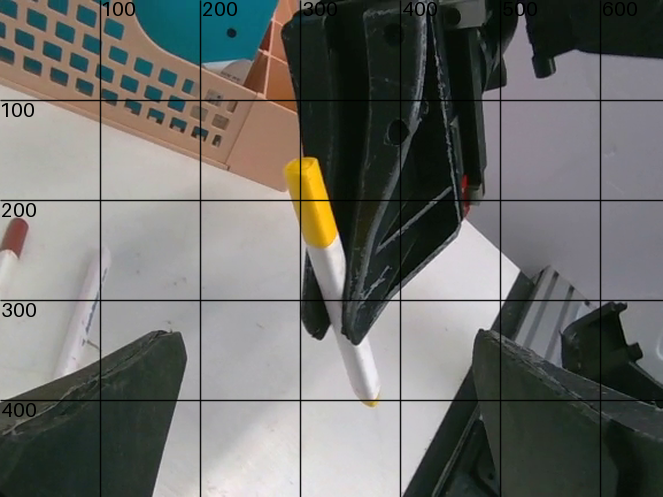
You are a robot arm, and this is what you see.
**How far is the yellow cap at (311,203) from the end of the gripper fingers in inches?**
Approximately 2.0 inches

